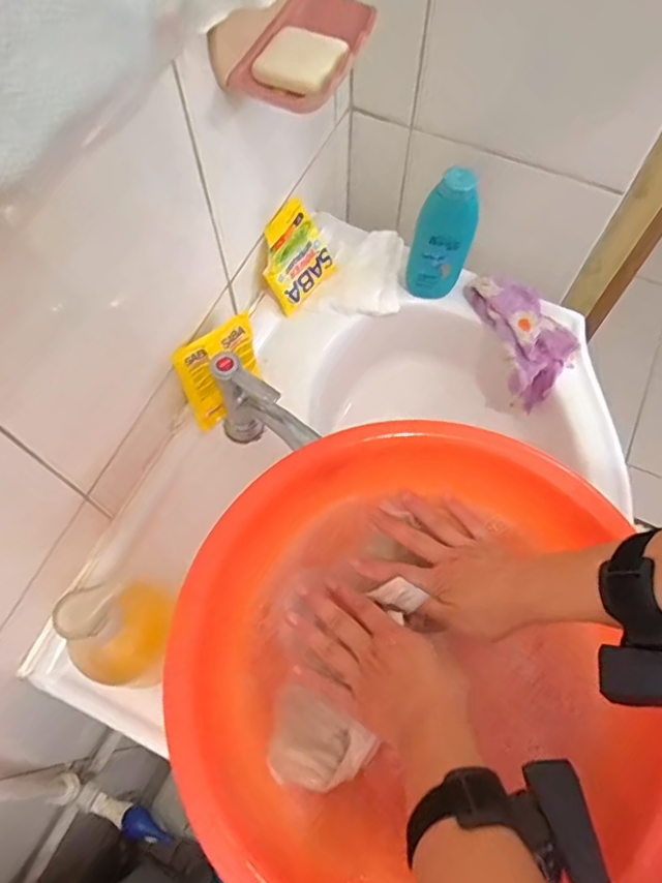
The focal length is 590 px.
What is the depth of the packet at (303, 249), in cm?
64.3
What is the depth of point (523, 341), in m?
0.64
